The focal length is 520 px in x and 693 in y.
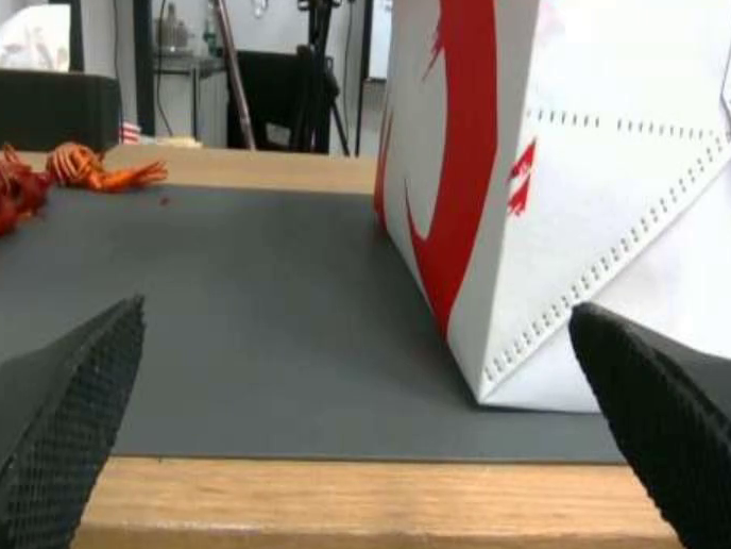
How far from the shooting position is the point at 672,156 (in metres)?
0.21

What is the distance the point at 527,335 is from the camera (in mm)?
221

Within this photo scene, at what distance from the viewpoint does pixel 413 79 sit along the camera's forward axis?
311mm

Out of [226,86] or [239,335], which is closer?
[239,335]

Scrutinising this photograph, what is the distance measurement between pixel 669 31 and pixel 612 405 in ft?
0.46

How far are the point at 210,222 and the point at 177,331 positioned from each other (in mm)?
186

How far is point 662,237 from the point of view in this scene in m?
0.22

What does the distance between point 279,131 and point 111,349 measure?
2.79 meters

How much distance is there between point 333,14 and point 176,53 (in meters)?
1.02

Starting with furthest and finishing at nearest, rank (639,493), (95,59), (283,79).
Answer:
(283,79) > (95,59) > (639,493)

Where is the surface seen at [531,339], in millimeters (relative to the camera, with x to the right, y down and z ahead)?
(68, 21, 222)

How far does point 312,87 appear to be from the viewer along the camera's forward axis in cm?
225.8

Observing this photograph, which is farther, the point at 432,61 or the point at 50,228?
the point at 50,228

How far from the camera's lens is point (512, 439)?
0.21 m

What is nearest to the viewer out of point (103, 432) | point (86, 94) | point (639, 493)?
point (103, 432)

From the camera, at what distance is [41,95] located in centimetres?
64.6

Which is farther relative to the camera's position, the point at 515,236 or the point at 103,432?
the point at 515,236

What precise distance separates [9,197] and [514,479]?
1.334 feet

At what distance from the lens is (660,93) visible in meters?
0.21

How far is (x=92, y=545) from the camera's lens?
0.15 meters

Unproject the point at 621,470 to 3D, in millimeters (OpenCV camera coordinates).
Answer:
(95, 55, 202)

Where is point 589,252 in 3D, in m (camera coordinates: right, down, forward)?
(0.089, -0.006, 0.217)

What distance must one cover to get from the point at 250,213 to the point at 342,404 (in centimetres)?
28.8
